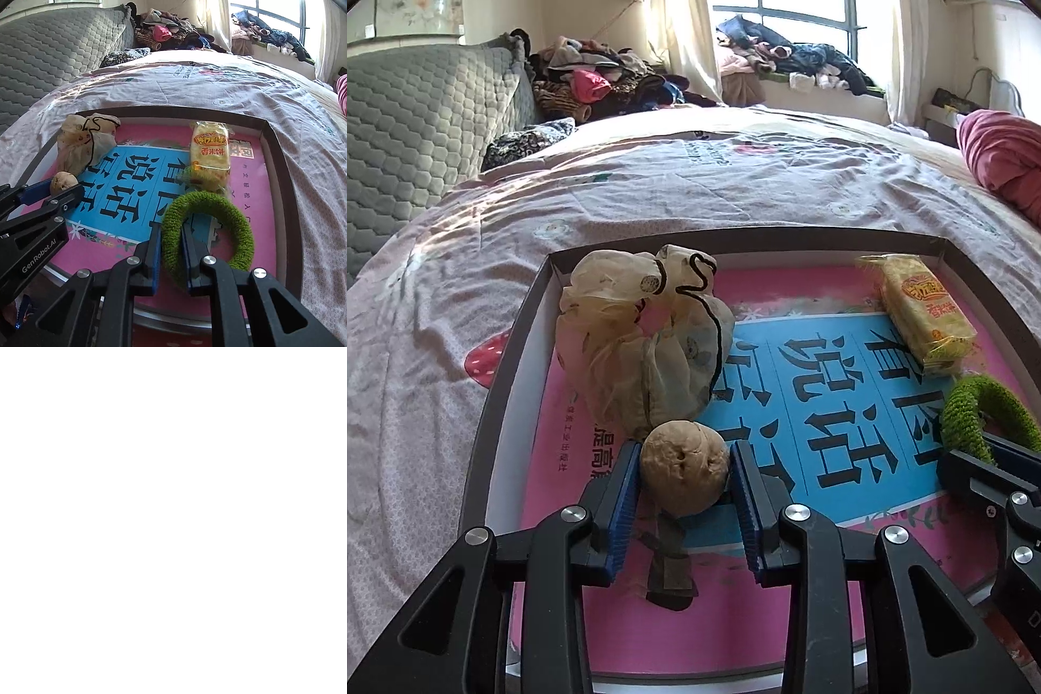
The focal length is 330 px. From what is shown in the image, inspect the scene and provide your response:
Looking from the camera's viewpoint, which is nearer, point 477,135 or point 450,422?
point 450,422

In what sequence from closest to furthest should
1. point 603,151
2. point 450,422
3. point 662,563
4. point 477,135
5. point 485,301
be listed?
point 662,563 < point 450,422 < point 485,301 < point 603,151 < point 477,135

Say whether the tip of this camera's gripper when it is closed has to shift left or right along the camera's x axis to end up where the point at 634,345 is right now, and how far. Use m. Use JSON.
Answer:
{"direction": "left", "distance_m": 0.023}

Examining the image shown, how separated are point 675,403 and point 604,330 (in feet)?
0.150

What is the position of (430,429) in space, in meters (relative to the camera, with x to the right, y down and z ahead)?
(-0.153, 0.045, 0.142)

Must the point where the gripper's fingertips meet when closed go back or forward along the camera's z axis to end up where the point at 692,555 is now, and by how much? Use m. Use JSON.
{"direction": "back", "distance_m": 0.025}

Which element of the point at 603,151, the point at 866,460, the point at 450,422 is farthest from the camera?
the point at 603,151

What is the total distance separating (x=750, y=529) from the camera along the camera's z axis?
76mm

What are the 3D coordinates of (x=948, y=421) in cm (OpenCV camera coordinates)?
(11.6, 3.2, 11.4)

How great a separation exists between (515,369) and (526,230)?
0.201 meters

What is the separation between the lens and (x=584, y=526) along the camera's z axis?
0.235 feet

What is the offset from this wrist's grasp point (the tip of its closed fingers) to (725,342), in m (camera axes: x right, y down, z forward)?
(0.017, -0.044, 0.020)

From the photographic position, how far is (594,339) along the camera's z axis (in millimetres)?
142

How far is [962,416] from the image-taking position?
108 millimetres

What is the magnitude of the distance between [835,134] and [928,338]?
820mm

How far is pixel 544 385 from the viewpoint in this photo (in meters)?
0.160

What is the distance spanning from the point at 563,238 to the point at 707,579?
26.5cm

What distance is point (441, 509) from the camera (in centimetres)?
11.2

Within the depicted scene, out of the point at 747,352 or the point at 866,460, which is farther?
the point at 747,352

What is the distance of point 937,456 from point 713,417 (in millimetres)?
111

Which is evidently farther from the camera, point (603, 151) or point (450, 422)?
point (603, 151)

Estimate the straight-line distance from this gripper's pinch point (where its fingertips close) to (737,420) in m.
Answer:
0.027

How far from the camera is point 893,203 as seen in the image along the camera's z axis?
0.282 meters

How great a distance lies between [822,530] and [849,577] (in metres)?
0.016

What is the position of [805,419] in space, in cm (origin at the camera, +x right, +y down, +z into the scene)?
(5.0, 3.2, 13.9)

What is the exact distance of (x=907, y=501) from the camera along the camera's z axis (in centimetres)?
10.7

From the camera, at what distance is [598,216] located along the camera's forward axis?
27.6 centimetres
